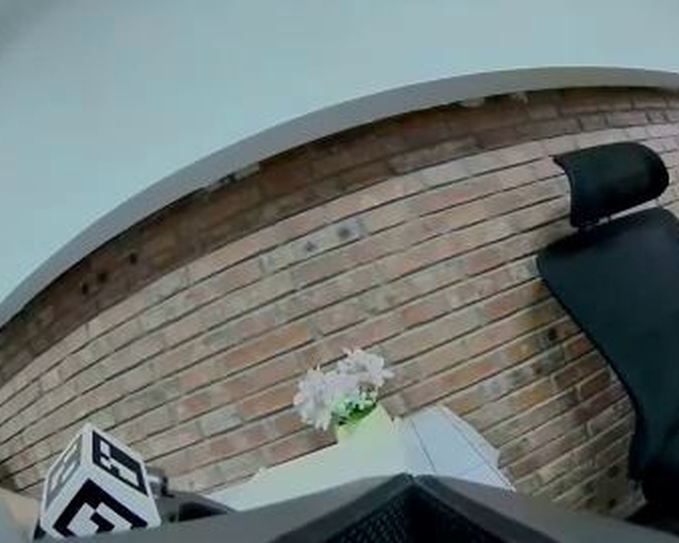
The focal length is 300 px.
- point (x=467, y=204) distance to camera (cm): 71.5
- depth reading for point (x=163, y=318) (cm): 74.9
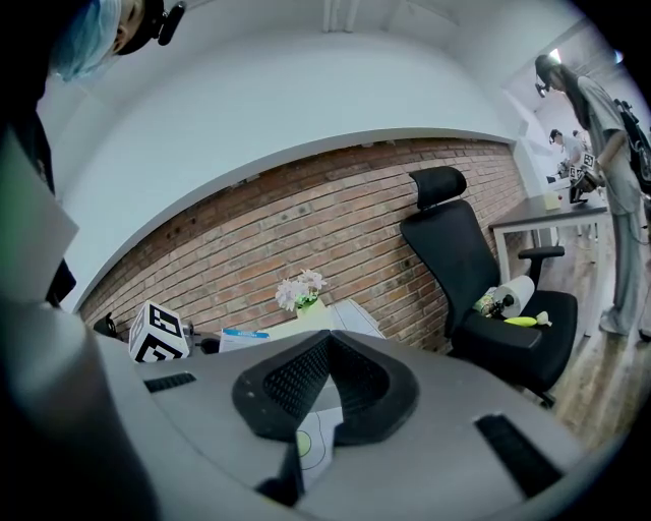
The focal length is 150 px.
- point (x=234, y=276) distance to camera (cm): 65.5
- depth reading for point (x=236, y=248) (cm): 65.7
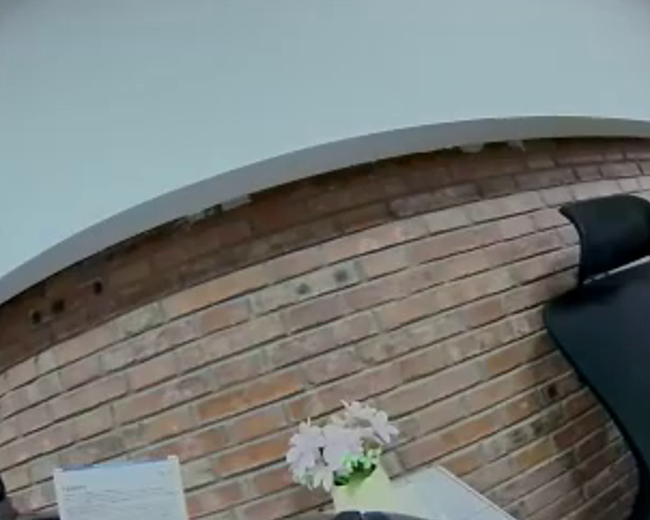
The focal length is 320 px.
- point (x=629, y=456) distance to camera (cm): 55.6
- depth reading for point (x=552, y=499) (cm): 52.6
